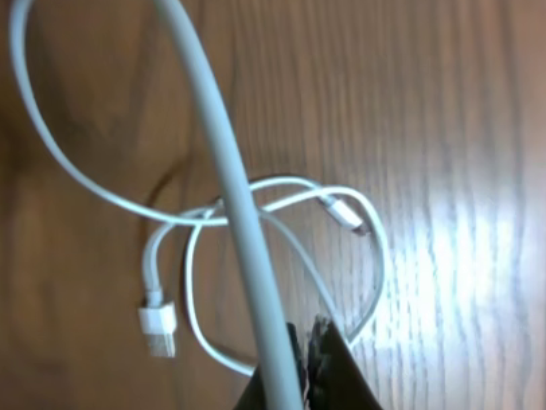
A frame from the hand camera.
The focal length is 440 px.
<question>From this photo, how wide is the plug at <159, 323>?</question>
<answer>0.017 m</answer>
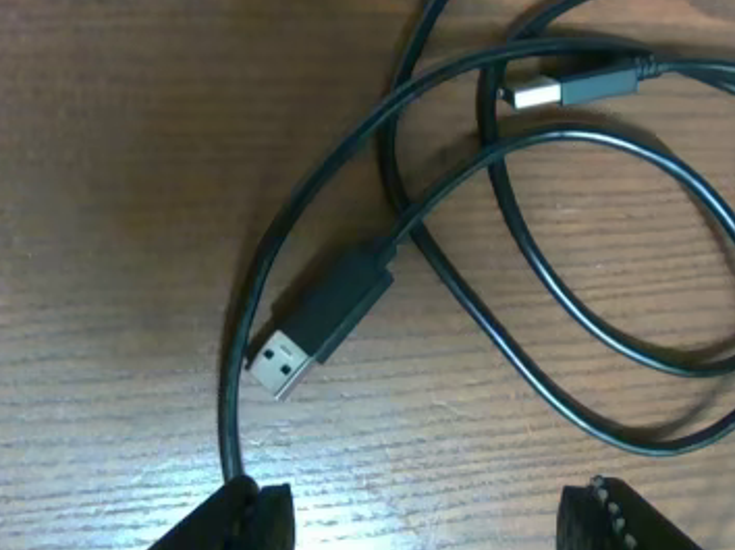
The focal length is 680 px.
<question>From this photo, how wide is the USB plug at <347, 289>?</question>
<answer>0.015 m</answer>
